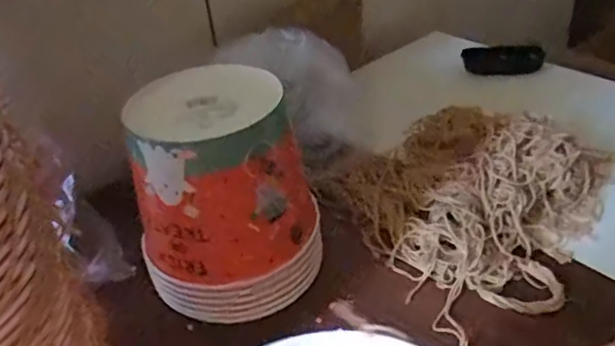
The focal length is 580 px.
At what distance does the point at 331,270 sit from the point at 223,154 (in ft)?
0.573

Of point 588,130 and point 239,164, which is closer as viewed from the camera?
point 239,164

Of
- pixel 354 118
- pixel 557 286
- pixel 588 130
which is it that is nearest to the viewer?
pixel 557 286

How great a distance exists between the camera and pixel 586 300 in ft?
1.624

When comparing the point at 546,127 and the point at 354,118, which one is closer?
the point at 546,127

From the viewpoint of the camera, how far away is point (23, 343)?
1.079 feet

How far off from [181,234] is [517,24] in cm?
63.6

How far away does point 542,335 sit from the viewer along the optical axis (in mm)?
485

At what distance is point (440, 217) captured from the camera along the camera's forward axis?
21.87 inches

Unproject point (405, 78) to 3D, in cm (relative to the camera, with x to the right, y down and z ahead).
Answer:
(18.9, -18.2, 112.6)

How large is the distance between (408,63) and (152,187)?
2.439ft

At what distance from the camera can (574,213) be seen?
601mm

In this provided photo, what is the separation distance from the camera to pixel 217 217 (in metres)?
0.457

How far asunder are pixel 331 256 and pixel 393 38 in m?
0.596

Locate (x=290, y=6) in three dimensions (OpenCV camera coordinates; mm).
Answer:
(-28, -275, 967)

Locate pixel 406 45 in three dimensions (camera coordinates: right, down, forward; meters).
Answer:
(0.183, -0.236, 1.083)

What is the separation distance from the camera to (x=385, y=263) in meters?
0.559

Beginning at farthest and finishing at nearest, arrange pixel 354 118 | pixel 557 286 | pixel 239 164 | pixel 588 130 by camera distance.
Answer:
pixel 354 118, pixel 588 130, pixel 557 286, pixel 239 164

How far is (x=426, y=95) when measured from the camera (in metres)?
1.119

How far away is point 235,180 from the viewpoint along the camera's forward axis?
445mm

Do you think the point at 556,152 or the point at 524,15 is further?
the point at 524,15

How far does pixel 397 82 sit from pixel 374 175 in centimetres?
54.9

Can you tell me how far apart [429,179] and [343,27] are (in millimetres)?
462
